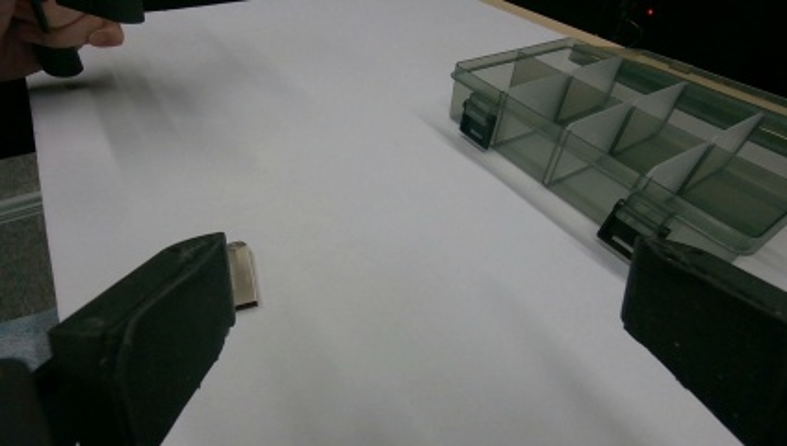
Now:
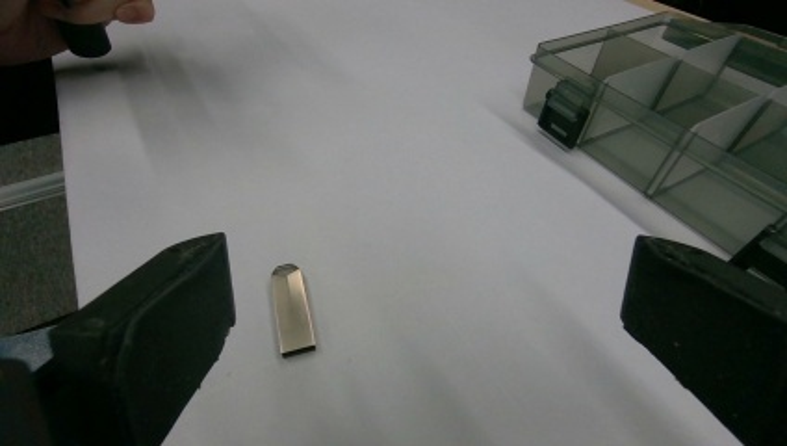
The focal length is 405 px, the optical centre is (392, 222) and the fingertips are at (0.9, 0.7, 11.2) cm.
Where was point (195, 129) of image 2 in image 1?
[160, 138]
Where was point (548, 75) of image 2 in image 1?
[465, 88]
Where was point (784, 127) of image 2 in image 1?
[660, 130]
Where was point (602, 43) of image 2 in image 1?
[513, 63]
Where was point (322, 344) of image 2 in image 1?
[263, 301]
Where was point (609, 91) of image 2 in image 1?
[509, 100]
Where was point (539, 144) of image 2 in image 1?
[460, 146]
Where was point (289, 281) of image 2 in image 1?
[237, 254]
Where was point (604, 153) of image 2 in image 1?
[513, 152]
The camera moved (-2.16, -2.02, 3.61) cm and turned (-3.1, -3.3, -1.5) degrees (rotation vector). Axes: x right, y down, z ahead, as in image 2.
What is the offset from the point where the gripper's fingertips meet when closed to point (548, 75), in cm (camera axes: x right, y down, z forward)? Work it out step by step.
In image 1: (465, 88)
Lens distortion: small
With the camera's turn undone = (465, 88) rotated by (3.1, 3.3, 1.5) degrees = (495, 64)
Parallax in x = 495 - 548 = -53 px
Pixels from centre = 495 - 392 = 103 px
Depth = (focal length × move right - pixels from centre × move ahead) / parallax = (405 × (-2.16) - 103 × 3.61) / (-53) = (-874.8 - 371.83) / (-53) = -1246.63 / (-53) = 23.5 cm
Right of the camera = (x - centre x) × depth / focal length = (548 - 392) × 23.5 / 405 = 9.1 cm
Down from the camera = (y - centre y) × depth / focal length = (75 - 222) × 23.5 / 405 = -8.5 cm
From the fingertips = (right, down, depth) - fingertips = (9.1, -8.5, 23.5) - (0.9, 0.7, 11.2) = (8.2, -9.2, 12.3) cm
Between the fingers? no
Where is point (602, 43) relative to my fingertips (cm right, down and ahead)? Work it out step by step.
In image 1: (513, 63)
Lens distortion: small
With the camera's turn undone = (513, 63) rotated by (3.1, 3.3, 1.5) degrees = (547, 37)
Parallax in x = 547 - 602 = -55 px
Pixels from centre = 547 - 392 = 155 px
Depth = (focal length × move right - pixels from centre × move ahead) / parallax = (405 × (-2.16) - 155 × 3.61) / (-55) = (-874.8 - 559.55) / (-55) = -1434.35 / (-55) = 26.1 cm
Right of the camera ≈ 13.6 cm
Down from the camera ≈ -11.7 cm
From the fingertips = (right, down, depth) - fingertips = (13.6, -11.7, 26.1) - (0.9, 0.7, 11.2) = (12.7, -12.4, 14.9) cm
Between the fingers? no
